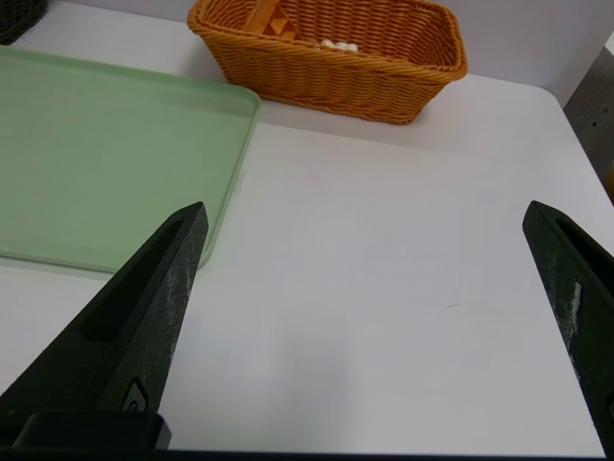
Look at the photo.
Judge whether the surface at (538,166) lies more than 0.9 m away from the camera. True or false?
false
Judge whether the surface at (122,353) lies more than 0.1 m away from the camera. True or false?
false
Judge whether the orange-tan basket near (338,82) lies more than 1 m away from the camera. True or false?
false
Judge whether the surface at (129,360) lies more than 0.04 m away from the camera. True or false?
true
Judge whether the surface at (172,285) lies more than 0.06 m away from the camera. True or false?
true
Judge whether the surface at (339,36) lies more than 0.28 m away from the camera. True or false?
true
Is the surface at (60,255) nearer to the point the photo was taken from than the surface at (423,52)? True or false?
true
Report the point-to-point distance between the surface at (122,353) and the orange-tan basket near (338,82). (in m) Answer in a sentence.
That's roughly 0.415 m.
